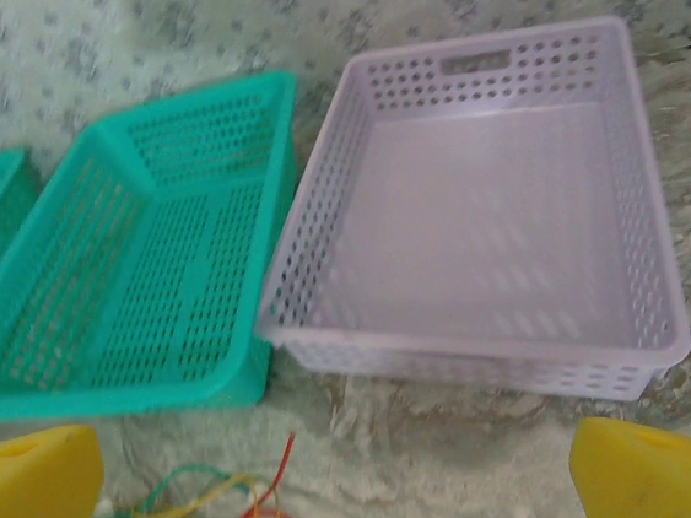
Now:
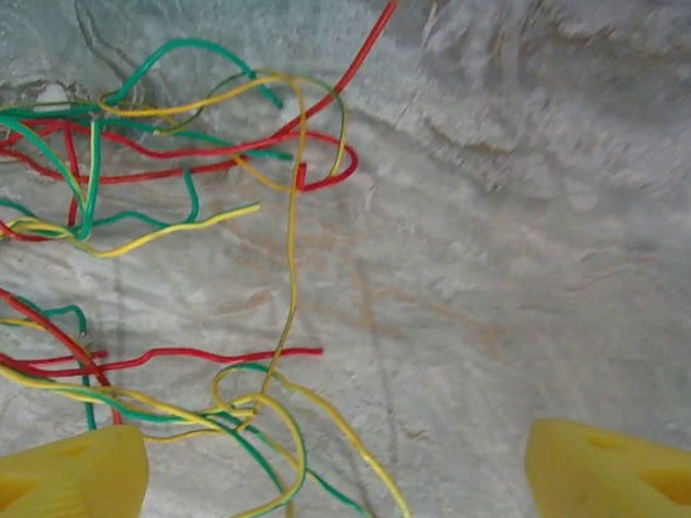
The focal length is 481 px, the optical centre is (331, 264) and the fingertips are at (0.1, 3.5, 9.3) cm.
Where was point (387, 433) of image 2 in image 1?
out of view
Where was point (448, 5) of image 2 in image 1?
[343, 406]
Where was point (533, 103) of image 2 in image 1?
[402, 464]
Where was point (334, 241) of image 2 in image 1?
out of view
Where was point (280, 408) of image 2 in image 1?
out of view
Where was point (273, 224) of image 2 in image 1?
out of view
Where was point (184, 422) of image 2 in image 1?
out of view
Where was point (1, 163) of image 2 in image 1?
out of view
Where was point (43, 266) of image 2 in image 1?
out of view
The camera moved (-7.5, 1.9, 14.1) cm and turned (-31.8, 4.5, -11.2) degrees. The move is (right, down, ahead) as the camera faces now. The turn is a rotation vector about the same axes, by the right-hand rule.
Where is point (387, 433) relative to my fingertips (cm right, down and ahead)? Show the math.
Match in image 1: out of view, so can't triangulate
Depth by eye ≈ 19.5 cm
Right of the camera = (x - centre x) × depth / focal length = (387 - 331) × 19.5 / 481 = 2.3 cm
Down from the camera = (y - centre y) × depth / focal length = (433 - 264) × 19.5 / 481 = 6.9 cm
Offset = (right, down, depth) - fingertips = (2.3, 6.9, 19.5) - (0.1, 3.5, 9.3) = (2.2, 3.4, 10.2) cm
Between the fingers? no
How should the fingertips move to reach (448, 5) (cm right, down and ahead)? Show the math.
Match in image 1: (343, 406)
Lens distortion: small
Without the rotation = (343, 406) rotated by (31.8, -4.5, 11.2) degrees = (303, 129)
Parallax in x = 303 - 448 = -145 px
Pixels from centre = 303 - 331 = -28 px
Depth = (focal length × move right - pixels from centre × move ahead) / parallax = (481 × (-7.5) - (-28) × 14.1) / (-145) = (-3607.5 - (-394.8)) / (-145) = -3212.7 / (-145) = 22.2 cm
Right of the camera = (x - centre x) × depth / focal length = (448 - 331) × 22.2 / 481 = 5.4 cm
Down from the camera = (y - centre y) × depth / focal length = (5 - 264) × 22.2 / 481 = -12.0 cm
Offset = (right, down, depth) - fingertips = (5.4, -12.0, 22.2) - (0.1, 3.5, 9.3) = (5.3, -15.5, 12.9) cm
Between the fingers? no
